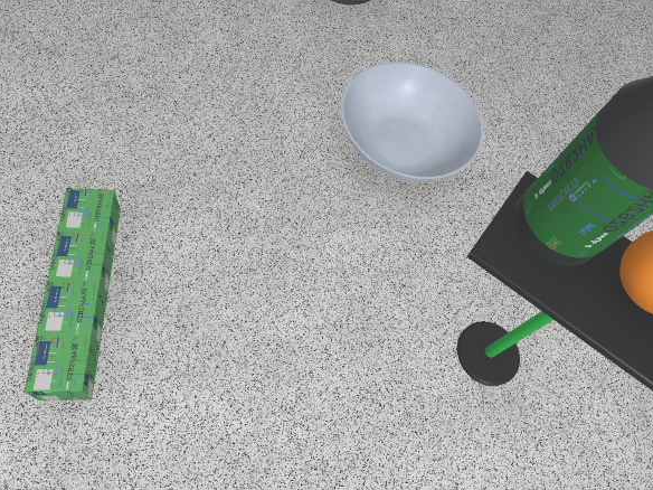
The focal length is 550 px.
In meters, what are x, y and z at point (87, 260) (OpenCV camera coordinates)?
(-0.220, 0.014, 0.510)

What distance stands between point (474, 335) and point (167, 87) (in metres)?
0.45

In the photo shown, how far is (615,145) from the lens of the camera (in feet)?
1.00

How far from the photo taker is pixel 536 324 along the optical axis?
0.48m

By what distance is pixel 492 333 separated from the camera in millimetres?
579

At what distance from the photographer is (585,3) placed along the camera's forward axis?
860mm

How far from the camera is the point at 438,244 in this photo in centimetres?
62.5

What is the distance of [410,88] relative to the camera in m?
0.69

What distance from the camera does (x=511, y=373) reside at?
22.18 inches

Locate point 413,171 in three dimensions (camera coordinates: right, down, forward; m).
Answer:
(0.103, -0.088, 0.657)

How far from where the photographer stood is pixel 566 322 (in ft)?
1.25

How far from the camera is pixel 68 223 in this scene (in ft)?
1.72

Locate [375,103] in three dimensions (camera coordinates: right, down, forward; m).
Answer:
(0.061, -0.176, 0.682)
